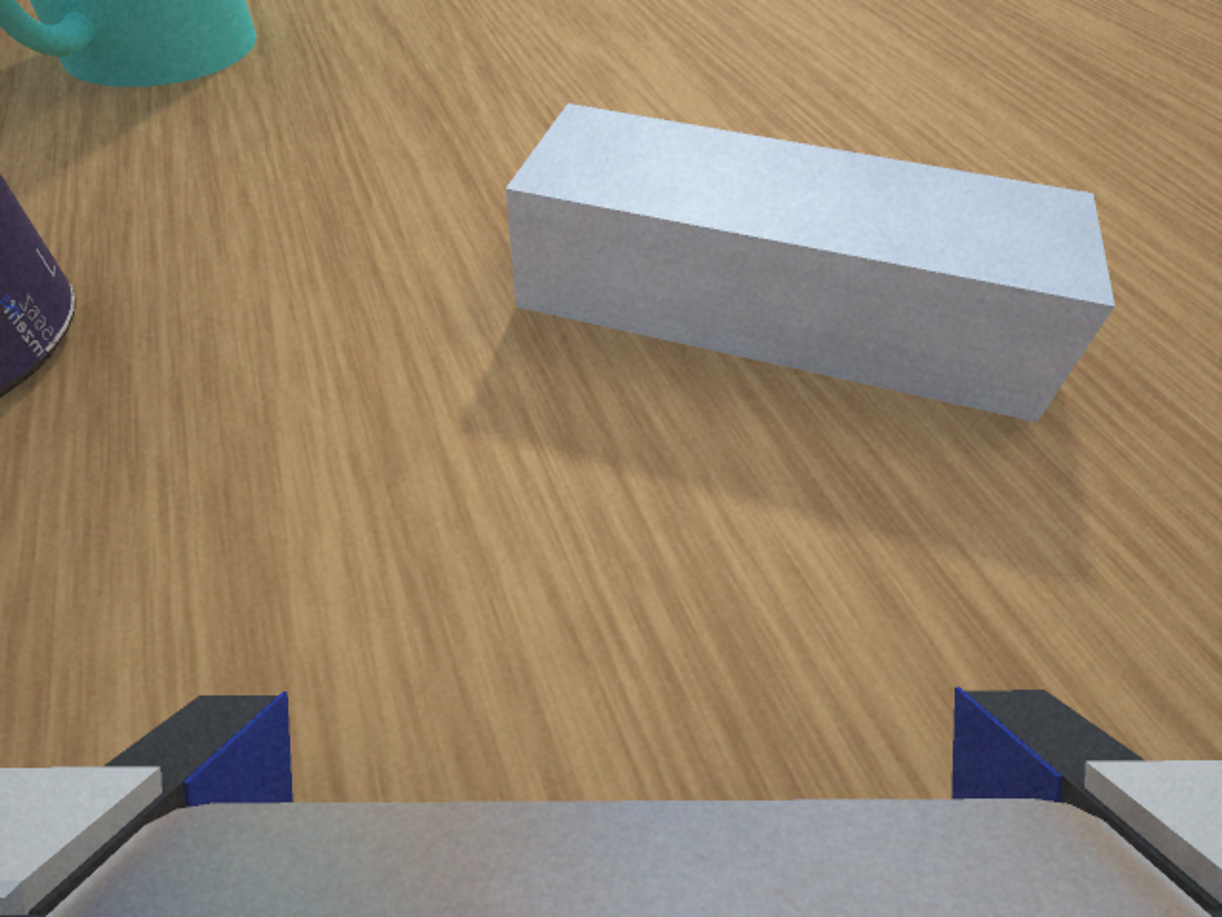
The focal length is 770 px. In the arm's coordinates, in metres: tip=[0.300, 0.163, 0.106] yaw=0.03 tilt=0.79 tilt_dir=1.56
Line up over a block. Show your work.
Block: pixel (812, 256)
Going straight down, the gripper lands at: (616, 785)
Offset right in the picture ≈ 0.047 m
Offset up in the picture ≈ 0.113 m
Picture right, in the arm's axes = (cos(yaw), sin(yaw)) = (cos(0.03), sin(0.03)) = (1.000, 0.030)
Picture up, in the arm's axes = (-sin(yaw), cos(yaw)) = (-0.030, 1.000)
Move = offset right * picture right + offset up * picture up = 0.047 * (1.000, 0.030) + 0.113 * (-0.030, 1.000) = (0.044, 0.114) m
Goal = tip + move = (0.300, 0.163) + (0.044, 0.114) = (0.344, 0.277) m
Distance to move = sqrt(0.044^2 + 0.114^2) = 0.122 m
Lined up to begin with (within 0.02 m)? 0.122 >= 0.02, so no
